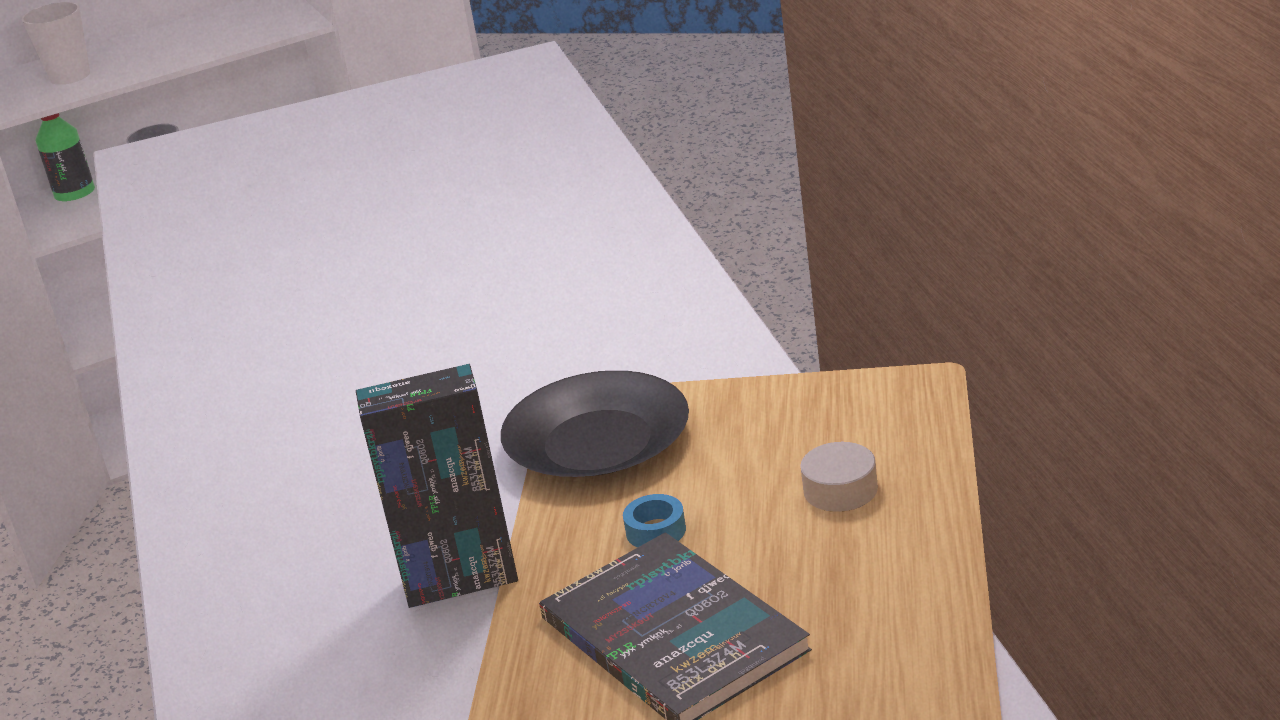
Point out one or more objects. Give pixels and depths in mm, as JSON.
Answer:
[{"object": "cylinder", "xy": [839, 476], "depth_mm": 1516}, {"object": "plate", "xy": [594, 423], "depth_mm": 1674}]

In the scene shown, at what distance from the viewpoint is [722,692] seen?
1.348 m

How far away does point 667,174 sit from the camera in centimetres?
400.8

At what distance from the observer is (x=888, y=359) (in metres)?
2.498

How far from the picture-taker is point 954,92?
2.028 meters

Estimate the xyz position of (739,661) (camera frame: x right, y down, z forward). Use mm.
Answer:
(70, 212, 1364)

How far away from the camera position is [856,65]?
231.2 centimetres

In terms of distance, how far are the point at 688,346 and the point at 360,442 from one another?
31.0cm

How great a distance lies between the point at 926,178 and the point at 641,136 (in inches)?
80.73

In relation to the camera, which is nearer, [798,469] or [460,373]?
[460,373]

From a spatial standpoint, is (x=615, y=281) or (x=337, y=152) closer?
(x=615, y=281)

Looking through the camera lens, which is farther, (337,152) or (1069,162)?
(337,152)

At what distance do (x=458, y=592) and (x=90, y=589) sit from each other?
170.3 centimetres

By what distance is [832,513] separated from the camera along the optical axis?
1.522m

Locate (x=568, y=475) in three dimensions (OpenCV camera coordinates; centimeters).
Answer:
(-5.8, 9.4, 157.9)

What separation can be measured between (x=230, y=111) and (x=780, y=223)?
1074 mm

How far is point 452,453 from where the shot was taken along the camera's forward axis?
1.434 metres

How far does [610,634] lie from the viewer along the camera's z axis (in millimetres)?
1409
